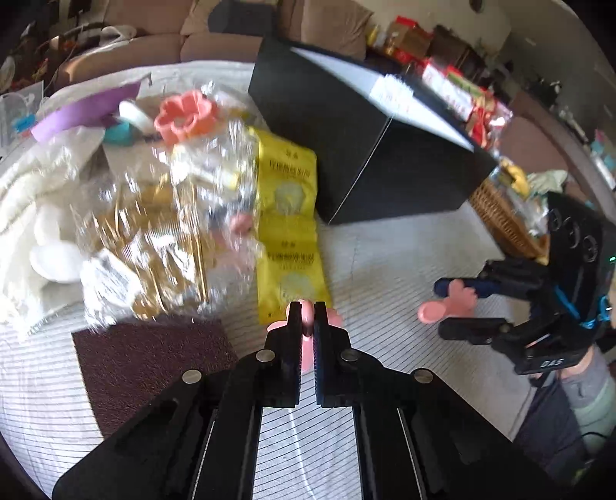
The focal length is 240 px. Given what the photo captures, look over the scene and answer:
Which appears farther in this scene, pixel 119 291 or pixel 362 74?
pixel 362 74

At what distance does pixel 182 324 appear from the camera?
0.113 m

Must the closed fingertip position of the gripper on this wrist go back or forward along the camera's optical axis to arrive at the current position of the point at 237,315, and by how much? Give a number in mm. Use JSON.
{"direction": "forward", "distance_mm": 25}

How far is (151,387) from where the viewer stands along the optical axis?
0.293 ft

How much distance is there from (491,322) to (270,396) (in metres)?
0.135

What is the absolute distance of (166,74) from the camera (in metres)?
0.330

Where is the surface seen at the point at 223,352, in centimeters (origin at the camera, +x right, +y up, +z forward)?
(-4.5, -5.7, 11.6)

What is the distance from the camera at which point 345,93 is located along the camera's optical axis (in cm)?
16.2

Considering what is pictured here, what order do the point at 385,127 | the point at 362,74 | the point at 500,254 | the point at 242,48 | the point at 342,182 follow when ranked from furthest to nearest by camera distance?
the point at 242,48 → the point at 362,74 → the point at 500,254 → the point at 342,182 → the point at 385,127

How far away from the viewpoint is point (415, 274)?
236 mm

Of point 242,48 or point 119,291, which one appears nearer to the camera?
point 119,291

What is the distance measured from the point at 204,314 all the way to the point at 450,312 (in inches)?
6.32

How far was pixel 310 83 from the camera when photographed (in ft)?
0.642

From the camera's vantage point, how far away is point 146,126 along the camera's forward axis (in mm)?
156

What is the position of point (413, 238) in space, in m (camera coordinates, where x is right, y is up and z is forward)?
(0.130, 0.012, 0.268)

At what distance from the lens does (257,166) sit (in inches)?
6.92

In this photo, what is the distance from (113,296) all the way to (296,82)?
259 millimetres

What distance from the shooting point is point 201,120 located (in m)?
0.166

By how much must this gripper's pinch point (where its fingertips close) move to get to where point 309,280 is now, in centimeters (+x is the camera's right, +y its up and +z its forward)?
(0.3, 1.0, 5.4)

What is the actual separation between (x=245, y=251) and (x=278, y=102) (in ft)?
0.754

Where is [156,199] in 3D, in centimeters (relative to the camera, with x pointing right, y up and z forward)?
(-7.6, 2.5, 10.2)

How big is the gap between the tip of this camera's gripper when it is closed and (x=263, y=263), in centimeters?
5.6

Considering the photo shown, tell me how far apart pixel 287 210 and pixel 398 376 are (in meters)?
0.161

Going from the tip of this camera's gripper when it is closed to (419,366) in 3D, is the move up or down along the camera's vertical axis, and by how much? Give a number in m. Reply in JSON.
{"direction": "down", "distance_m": 0.071}

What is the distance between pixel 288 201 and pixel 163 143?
0.440 feet

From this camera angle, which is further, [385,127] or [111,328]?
[385,127]

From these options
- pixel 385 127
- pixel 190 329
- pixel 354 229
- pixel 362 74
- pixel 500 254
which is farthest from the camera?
pixel 362 74
